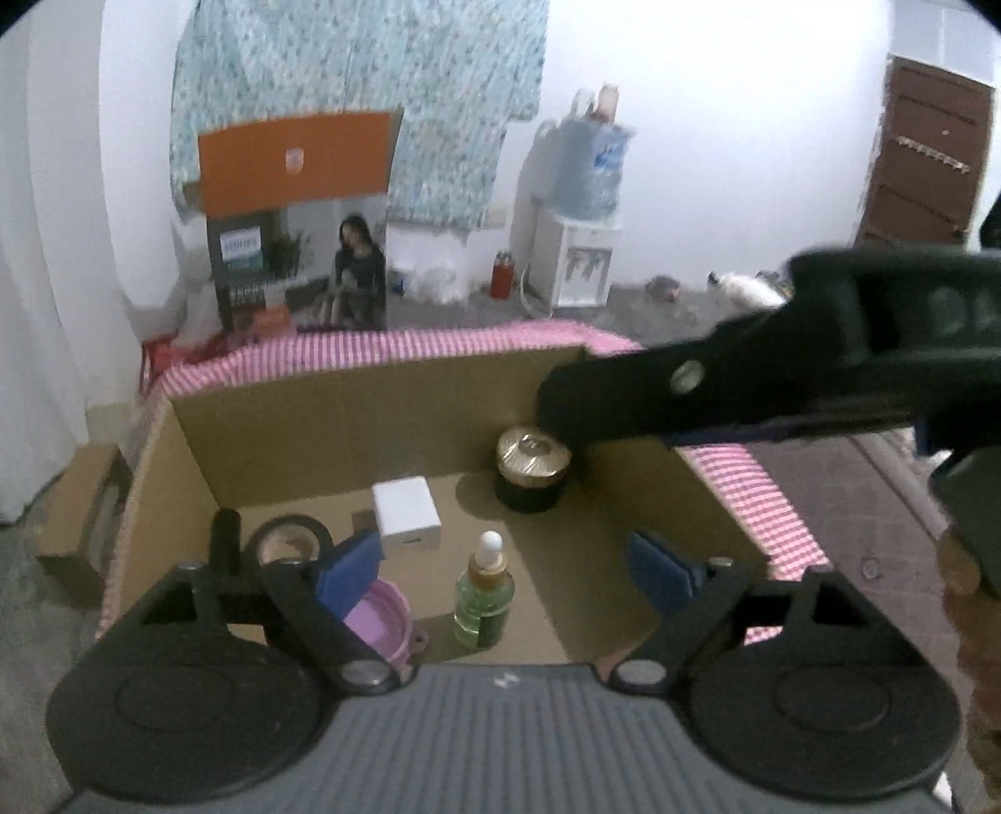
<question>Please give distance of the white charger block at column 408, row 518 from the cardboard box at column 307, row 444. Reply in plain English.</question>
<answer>It's about 9.3 centimetres.</answer>
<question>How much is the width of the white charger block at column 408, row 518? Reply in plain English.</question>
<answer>About 4.2 centimetres.</answer>
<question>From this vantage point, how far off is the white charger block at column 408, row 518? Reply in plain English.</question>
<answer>That's 31.0 centimetres.</answer>
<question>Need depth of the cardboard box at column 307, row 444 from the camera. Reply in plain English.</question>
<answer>That's 31.9 centimetres.</answer>
